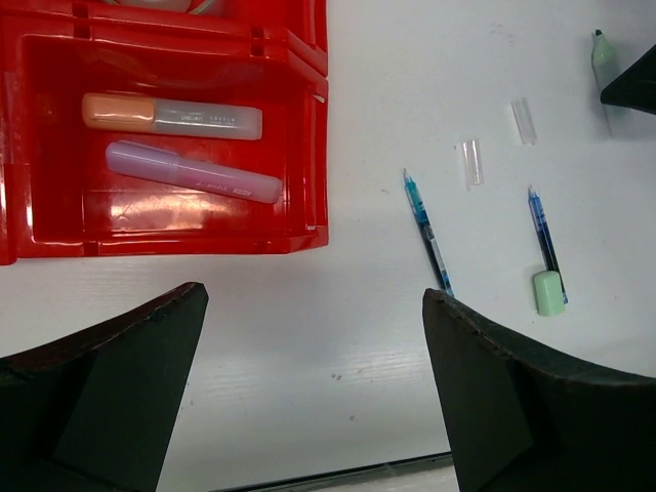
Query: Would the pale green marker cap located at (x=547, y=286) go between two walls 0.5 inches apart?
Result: No
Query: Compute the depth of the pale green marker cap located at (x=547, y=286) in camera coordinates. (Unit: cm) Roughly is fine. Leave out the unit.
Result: 37
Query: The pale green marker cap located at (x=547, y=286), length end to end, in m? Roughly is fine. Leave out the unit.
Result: 0.04
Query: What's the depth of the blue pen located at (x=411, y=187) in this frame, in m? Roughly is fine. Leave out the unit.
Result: 0.34
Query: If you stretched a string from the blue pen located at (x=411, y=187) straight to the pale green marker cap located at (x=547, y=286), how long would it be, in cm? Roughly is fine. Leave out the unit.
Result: 16
